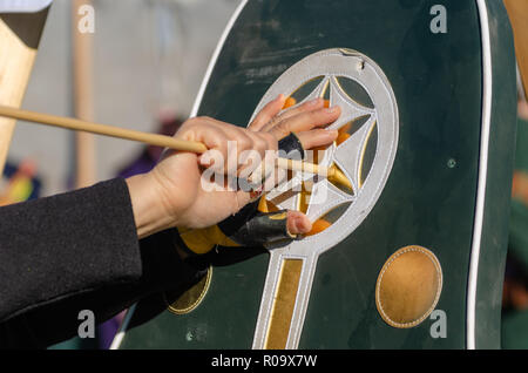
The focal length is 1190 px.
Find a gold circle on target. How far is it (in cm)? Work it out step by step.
Pixel: (408, 286)
Edges: (394, 326), (422, 248)
Apparent span = √((422 - 394)² + (326 - 248)²) = 83 px
Real span ≈ 8.3 cm
Distance from the camera = focal length × real span / apparent span = 1190 × 8.3 / 83 = 119.0 cm
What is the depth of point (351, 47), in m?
1.345
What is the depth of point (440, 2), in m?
1.251
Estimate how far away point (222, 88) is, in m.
1.540
